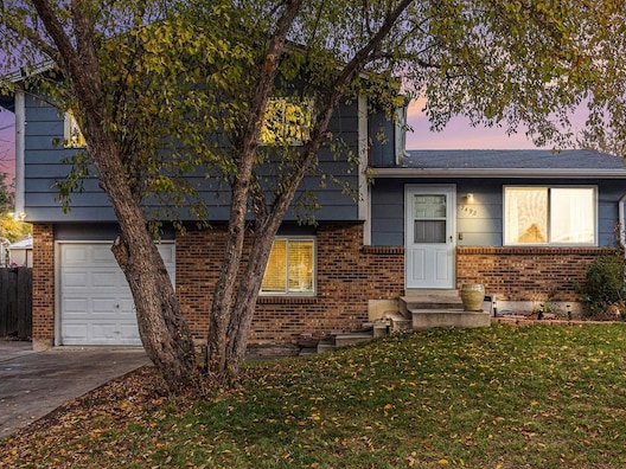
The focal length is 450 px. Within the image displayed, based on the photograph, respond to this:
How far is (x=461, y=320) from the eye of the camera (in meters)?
8.01

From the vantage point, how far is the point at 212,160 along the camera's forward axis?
17.9 ft

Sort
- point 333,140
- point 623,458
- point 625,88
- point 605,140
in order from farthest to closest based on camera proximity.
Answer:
point 605,140 → point 333,140 → point 625,88 → point 623,458

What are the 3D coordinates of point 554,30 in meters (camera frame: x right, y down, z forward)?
(2.74, -2.32, 5.02)

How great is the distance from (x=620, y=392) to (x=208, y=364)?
467 centimetres

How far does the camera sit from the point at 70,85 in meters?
5.24

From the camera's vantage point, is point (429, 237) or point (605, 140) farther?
point (605, 140)

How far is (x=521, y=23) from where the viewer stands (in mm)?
5010

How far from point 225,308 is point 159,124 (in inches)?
96.9

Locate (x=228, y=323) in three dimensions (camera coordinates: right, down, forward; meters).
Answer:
(-1.02, 1.08, 5.51)

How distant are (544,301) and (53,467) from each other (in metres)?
8.74

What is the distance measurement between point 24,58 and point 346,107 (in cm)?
512

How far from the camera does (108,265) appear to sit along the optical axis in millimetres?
9948

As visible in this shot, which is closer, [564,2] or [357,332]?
[564,2]

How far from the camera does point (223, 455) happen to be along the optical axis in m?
4.04

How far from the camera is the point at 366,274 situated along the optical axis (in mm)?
9348

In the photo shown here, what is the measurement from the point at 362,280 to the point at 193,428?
5350 millimetres

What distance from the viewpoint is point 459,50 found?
601 cm

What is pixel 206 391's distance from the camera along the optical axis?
5221 mm

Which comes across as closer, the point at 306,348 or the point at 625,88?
the point at 625,88

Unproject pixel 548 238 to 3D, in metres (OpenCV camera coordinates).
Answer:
(5.01, 0.09, 9.44)

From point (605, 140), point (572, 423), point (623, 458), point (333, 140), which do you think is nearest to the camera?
point (623, 458)

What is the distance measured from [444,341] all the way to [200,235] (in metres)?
5.34
